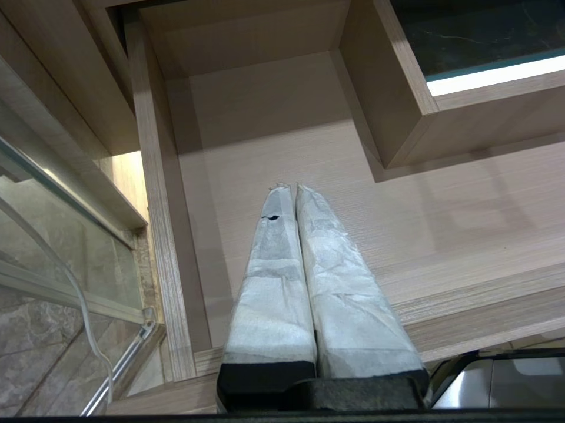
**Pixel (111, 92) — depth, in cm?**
41.5cm.

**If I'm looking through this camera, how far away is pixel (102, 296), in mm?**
It's about 449mm away.

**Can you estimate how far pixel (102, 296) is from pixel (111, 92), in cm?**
Close to 24.3cm.

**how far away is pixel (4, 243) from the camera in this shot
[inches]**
Depth: 11.3in.

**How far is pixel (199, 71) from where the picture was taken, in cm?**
Roughly 51.1cm.

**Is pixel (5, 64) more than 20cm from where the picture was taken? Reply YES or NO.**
YES

